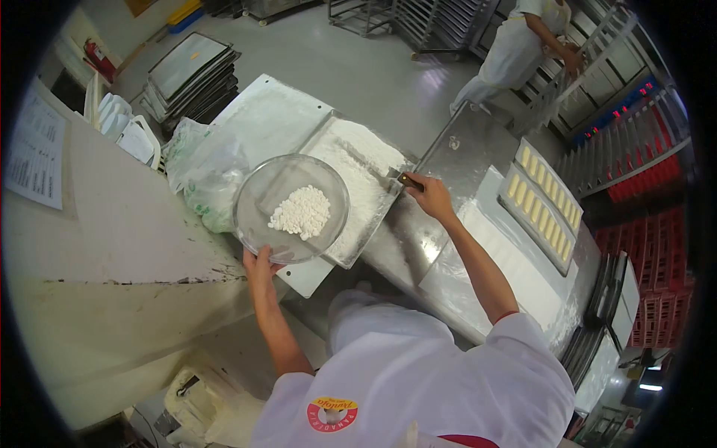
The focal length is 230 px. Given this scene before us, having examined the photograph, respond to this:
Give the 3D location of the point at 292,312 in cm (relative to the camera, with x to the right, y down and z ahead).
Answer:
(-33.1, 50.8, 115.9)

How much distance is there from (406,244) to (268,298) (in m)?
0.357

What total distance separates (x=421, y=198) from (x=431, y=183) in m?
0.039

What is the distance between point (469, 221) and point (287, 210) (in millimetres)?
481

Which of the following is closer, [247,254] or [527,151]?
[247,254]

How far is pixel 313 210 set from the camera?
19.90 inches

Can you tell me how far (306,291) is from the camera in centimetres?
54.2

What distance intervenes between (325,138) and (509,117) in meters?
1.489

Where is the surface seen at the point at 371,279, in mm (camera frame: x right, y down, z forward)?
(104, 324, 1217)

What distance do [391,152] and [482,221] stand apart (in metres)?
0.327

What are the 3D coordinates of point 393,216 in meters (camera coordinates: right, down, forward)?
(0.105, -0.009, 0.581)

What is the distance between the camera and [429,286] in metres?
0.549

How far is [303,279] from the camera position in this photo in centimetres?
54.3

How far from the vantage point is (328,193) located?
533 mm

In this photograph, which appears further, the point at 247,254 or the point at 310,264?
the point at 310,264

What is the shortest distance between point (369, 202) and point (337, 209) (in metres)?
0.095

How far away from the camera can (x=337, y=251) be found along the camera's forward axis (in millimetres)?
550

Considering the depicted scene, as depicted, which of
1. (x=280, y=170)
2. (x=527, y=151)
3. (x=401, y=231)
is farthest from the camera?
(x=527, y=151)

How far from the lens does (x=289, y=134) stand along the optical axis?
0.615 meters

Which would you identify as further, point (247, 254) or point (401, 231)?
point (401, 231)

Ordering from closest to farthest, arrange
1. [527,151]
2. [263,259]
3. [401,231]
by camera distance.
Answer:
1. [263,259]
2. [401,231]
3. [527,151]

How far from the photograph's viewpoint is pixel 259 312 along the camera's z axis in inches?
13.94

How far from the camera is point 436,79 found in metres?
1.803
